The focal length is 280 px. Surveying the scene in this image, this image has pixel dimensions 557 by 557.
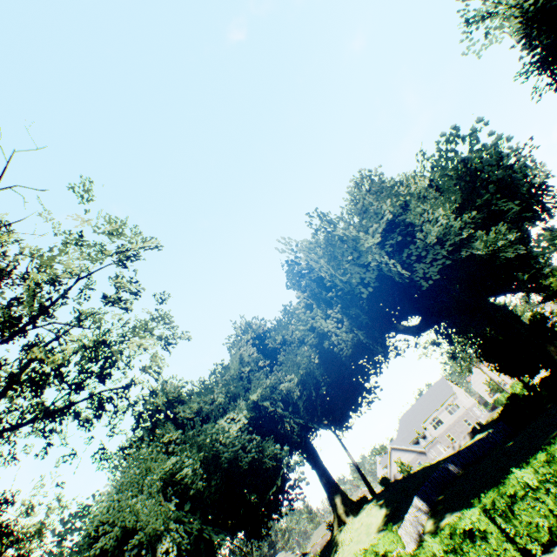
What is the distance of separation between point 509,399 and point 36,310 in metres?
53.7

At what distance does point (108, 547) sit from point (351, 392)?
93.6 feet

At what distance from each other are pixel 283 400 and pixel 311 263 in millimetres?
27714

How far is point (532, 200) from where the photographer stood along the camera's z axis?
63.5 ft

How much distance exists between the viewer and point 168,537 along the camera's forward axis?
22594 millimetres

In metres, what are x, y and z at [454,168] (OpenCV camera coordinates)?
(12.93, -8.08, 20.44)

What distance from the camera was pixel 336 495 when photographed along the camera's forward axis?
35.9m

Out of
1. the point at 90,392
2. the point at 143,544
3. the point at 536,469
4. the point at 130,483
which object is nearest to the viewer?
the point at 536,469

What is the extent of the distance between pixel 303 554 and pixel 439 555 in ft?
210

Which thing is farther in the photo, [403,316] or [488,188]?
[403,316]

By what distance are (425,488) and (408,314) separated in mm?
15231

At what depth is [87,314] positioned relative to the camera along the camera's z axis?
1530cm

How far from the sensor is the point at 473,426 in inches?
2013

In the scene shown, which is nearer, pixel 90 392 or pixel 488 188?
pixel 90 392

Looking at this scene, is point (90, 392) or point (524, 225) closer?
point (90, 392)

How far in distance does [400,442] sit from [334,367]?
37.0 m

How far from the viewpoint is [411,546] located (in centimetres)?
1816

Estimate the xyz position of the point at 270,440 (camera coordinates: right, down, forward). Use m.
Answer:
(-0.84, 16.41, 28.16)

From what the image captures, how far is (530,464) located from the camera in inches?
377

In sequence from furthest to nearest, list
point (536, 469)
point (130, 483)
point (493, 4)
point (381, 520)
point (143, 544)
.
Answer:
point (381, 520), point (130, 483), point (143, 544), point (493, 4), point (536, 469)

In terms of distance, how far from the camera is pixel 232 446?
2378 cm

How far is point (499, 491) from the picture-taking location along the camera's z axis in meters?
9.88

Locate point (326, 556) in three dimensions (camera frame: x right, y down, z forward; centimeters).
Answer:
(564, 3245, 3250)
